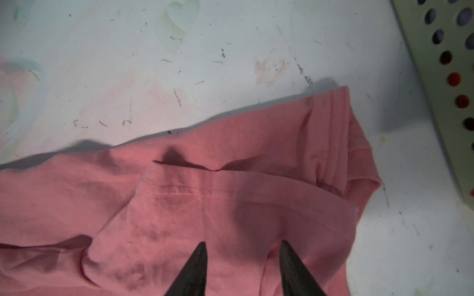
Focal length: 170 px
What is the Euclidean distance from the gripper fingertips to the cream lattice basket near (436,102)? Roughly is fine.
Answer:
18 centimetres
